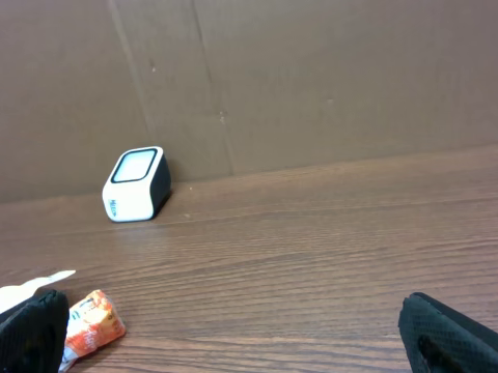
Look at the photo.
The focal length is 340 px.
If we only count the gripper's forward direction, how far is the orange packet seen at (95, 326) from the fingertips, in cm?
15.7 cm.
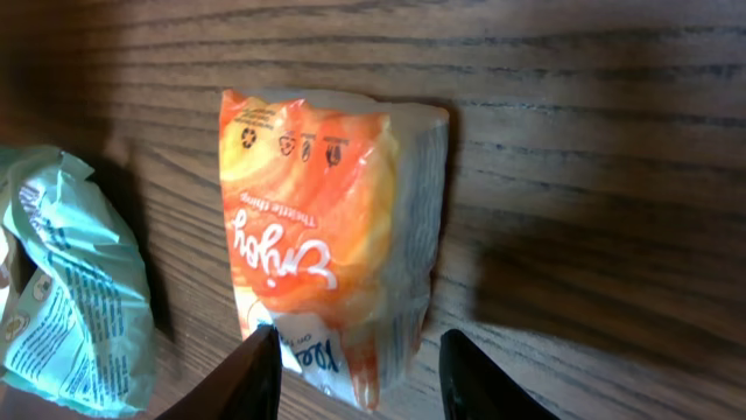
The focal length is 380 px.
If we only count the gripper's forward direction, how far is the green packet seen at (76, 333) from the fingertips, in cm?
5.2 cm.
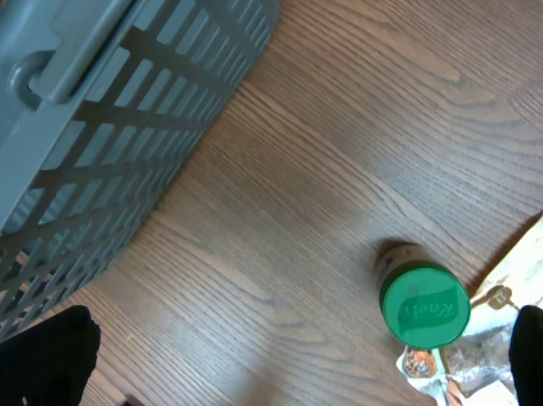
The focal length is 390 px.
If we only count the gripper's forward direction, how far is the grey slatted basket seen at (74, 75) from the fingertips, in cm?
7.0 cm.
